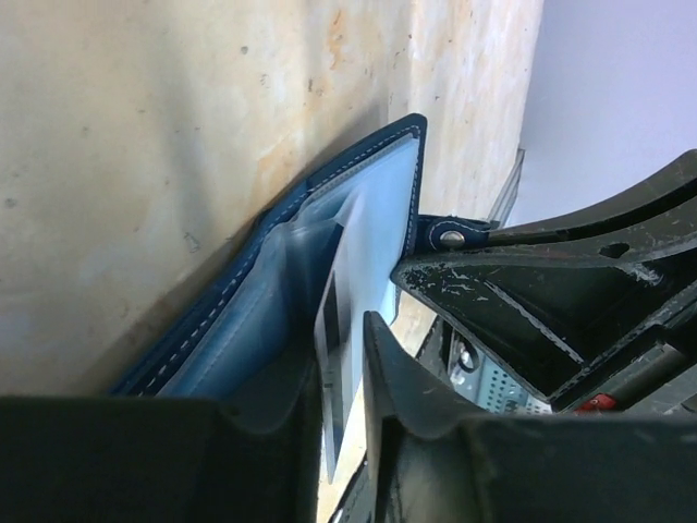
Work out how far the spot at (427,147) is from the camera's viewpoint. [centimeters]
23.3 cm.
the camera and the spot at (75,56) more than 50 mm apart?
Yes.
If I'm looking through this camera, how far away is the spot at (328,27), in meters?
0.122 m.
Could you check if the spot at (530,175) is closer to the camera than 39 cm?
No.
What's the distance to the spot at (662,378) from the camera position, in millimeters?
164 mm.
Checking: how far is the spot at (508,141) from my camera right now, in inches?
20.2 in.
